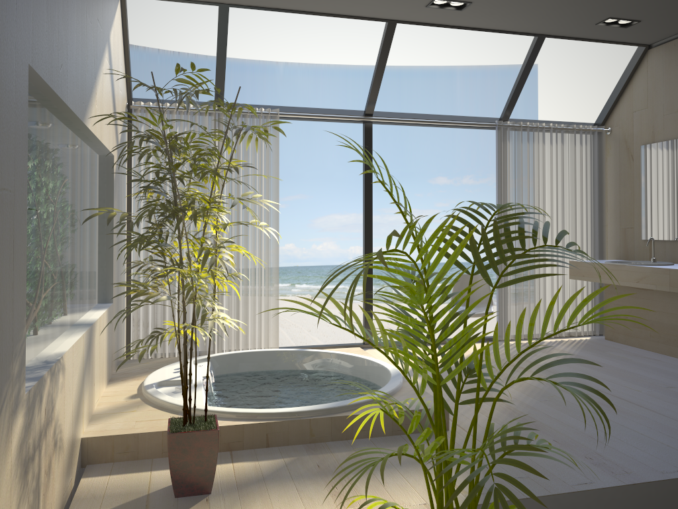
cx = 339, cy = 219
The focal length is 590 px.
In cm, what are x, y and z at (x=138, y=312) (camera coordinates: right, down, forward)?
(-160, 74, 468)

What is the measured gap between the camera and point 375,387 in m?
3.91

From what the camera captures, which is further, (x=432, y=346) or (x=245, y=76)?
(x=245, y=76)

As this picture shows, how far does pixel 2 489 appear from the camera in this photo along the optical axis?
1503 millimetres

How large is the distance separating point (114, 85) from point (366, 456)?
2.81 meters

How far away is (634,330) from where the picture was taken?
5.34 metres

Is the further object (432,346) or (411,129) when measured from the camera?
(411,129)

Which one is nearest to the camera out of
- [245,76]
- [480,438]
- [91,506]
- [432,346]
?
[432,346]

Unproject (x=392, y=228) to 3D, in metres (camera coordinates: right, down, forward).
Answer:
(1.44, 0.24, 15.85)

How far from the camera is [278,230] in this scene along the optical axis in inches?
196

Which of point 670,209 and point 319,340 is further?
point 319,340

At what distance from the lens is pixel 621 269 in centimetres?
496

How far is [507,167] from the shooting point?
219 inches

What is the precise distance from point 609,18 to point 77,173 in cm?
410

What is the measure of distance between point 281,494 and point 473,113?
1461 centimetres

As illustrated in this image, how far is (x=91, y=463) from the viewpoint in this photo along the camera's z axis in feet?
8.76

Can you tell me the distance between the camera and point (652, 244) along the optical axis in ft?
16.8

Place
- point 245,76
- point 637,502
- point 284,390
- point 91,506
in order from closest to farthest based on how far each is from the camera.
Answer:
point 91,506
point 637,502
point 284,390
point 245,76

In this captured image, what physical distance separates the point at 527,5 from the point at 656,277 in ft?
7.64

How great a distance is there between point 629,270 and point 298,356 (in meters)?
2.83

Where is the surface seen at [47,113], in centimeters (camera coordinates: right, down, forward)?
(-108, -40, 218)

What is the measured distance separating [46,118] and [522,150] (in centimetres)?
451

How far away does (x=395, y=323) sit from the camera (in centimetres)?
138
